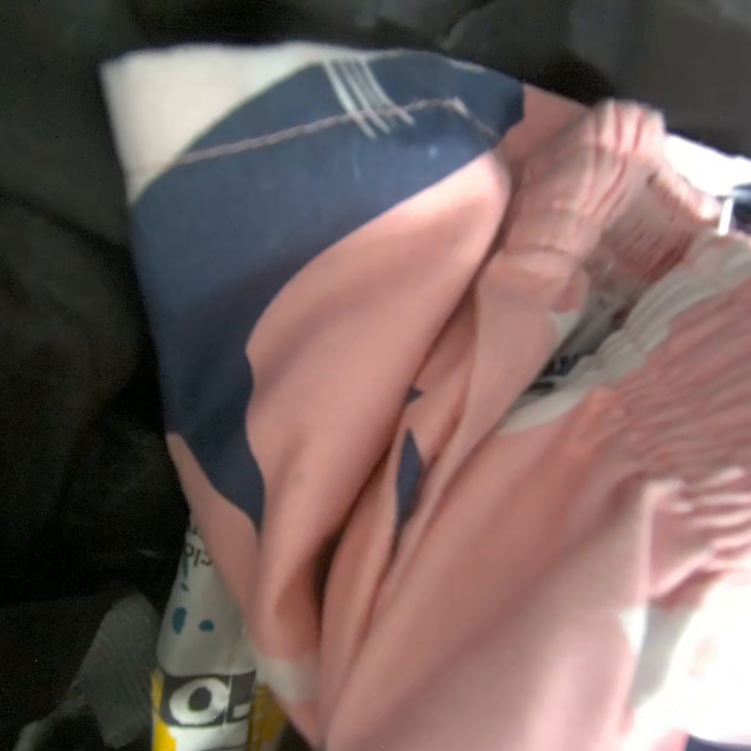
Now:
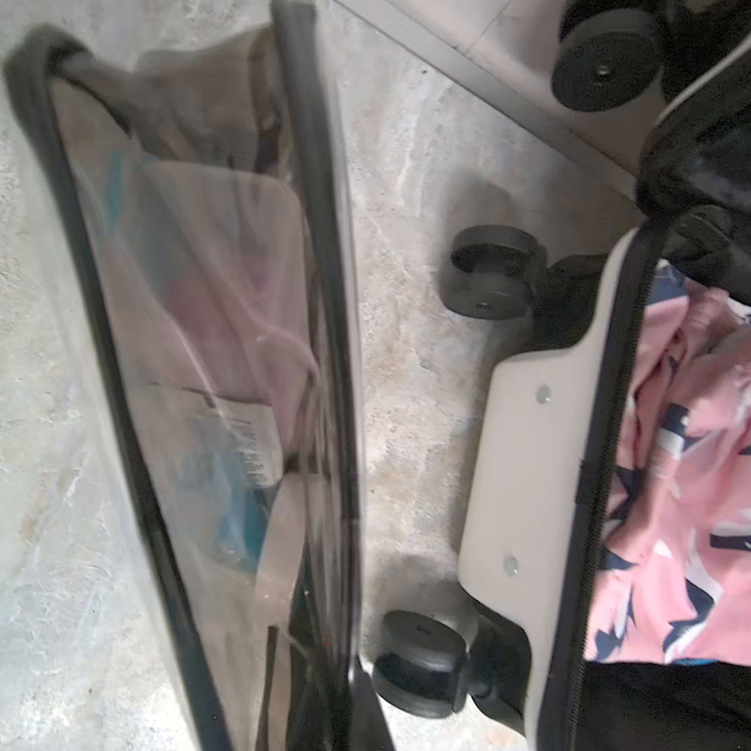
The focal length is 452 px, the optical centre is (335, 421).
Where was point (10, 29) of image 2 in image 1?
out of view
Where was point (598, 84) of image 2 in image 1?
out of view
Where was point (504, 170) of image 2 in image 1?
out of view
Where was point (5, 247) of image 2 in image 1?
out of view
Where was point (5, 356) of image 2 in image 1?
out of view
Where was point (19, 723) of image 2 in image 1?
out of view
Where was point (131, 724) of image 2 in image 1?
out of view
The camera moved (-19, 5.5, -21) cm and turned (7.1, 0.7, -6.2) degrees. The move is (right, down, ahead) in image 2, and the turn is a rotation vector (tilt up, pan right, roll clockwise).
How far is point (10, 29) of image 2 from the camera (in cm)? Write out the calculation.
In image 1: out of view, so can't triangulate
Estimated depth ≈ 22.7 cm
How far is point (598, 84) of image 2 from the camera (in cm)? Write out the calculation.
In image 1: out of view, so can't triangulate
Estimated depth ≈ 26.8 cm
